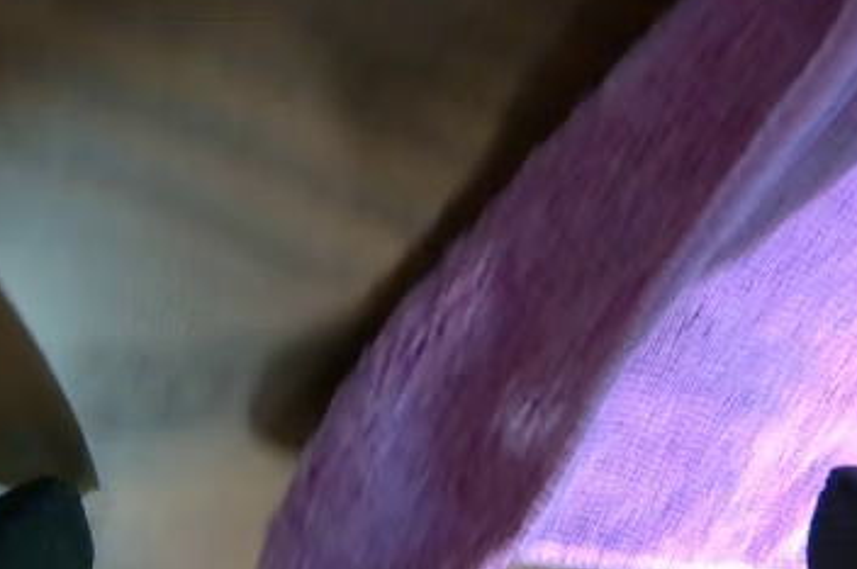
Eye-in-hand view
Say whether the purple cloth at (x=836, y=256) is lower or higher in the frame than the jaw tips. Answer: Higher.
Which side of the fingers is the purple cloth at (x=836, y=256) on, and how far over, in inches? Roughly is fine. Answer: Right: 3 inches.
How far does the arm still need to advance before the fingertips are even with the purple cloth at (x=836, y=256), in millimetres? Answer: Around 50 millimetres.
